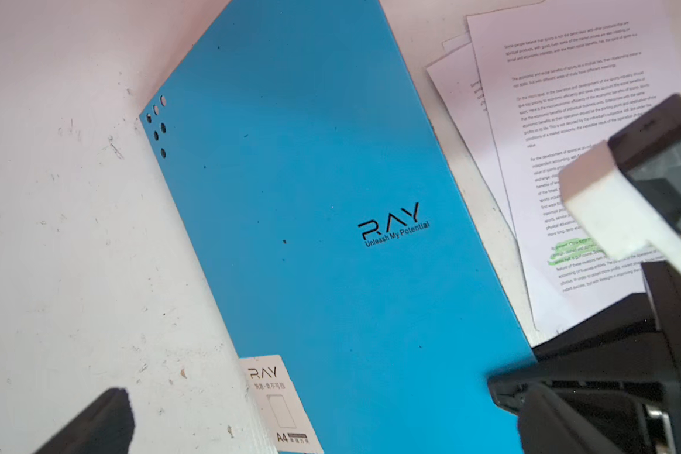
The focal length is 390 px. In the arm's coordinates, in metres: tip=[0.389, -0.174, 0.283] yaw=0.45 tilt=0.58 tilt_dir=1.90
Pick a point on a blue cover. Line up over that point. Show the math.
Blue cover: at (301, 157)
Spot straight below the gripper: (292, 302)
Offset right in the picture ≈ 0.004 m
Offset up in the picture ≈ 0.086 m
Picture right, in the arm's axes = (cos(yaw), sin(yaw)) = (cos(0.45), sin(0.45)) = (0.900, 0.435)
Picture up, in the arm's axes = (-sin(yaw), cos(yaw)) = (-0.435, 0.900)
Move = offset right × picture right + offset up × picture up = 0.004 × (0.900, 0.435) + 0.086 × (-0.435, 0.900) = (-0.034, 0.079) m
New position = tip + move = (0.389, -0.174) + (-0.034, 0.079) = (0.355, -0.095) m
Distance to move = √((-0.034)² + 0.079²) = 0.086 m
Lined up before the move (within 0.02 m)? 0.086 ≥ 0.02, so no
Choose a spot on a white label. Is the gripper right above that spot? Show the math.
White label: at (270, 381)
Spot straight below the gripper: (292, 302)
Offset right in the picture ≈ -0.016 m
Offset up in the picture ≈ -0.067 m
Picture right, in the arm's axes = (cos(yaw), sin(yaw)) = (cos(0.45), sin(0.45)) = (0.900, 0.435)
Picture up, in the arm's axes = (-sin(yaw), cos(yaw)) = (-0.435, 0.900)
Move = offset right × picture right + offset up × picture up = -0.016 × (0.900, 0.435) + (-0.067) × (-0.435, 0.900) = (0.015, -0.067) m
New position = tip + move = (0.389, -0.174) + (0.015, -0.067) = (0.404, -0.241) m
Distance to move = √(0.015² + (-0.067)²) = 0.069 m
Lined up (within 0.02 m)? 0.069 ≥ 0.02, so no
